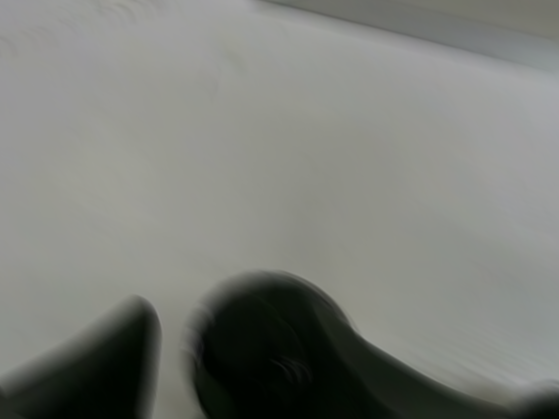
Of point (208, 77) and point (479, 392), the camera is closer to point (479, 392).
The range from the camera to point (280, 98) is 13.0 inches.
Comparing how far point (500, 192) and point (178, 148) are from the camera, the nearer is point (500, 192).
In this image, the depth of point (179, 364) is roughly 11.0 inches.
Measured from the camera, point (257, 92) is 13.1 inches away.
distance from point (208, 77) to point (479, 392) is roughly 9.7 inches
